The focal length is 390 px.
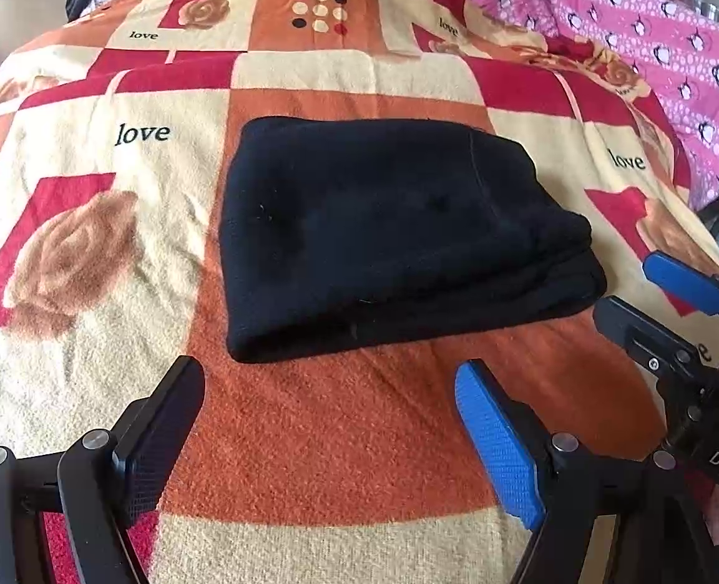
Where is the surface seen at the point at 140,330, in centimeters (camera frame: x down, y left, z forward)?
(2.2, 11.3, 17.6)

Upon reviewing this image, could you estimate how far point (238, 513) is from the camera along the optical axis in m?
0.127

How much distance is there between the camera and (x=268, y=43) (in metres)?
0.548

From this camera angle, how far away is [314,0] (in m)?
0.609

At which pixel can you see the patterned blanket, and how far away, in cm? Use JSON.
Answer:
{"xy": [85, 210], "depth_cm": 23.0}

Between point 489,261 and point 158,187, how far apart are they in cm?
23.4

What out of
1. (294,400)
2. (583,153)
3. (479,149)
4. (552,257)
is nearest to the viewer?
(294,400)

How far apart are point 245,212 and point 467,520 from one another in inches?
7.02

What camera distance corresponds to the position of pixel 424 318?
178 millimetres

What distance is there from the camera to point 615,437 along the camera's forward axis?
159mm

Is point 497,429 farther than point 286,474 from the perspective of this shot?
No

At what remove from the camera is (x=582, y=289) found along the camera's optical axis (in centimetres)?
19.6

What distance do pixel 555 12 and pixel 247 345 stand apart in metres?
1.323

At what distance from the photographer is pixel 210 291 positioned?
0.199 metres

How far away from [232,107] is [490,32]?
2.829 ft

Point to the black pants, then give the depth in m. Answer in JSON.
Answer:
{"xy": [397, 229], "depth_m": 0.189}

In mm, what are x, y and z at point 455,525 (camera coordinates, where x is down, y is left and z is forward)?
(95, -40, 132)

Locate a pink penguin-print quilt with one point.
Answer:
(678, 48)

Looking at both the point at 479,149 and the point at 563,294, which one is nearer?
the point at 563,294

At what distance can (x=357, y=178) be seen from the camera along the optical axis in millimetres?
208
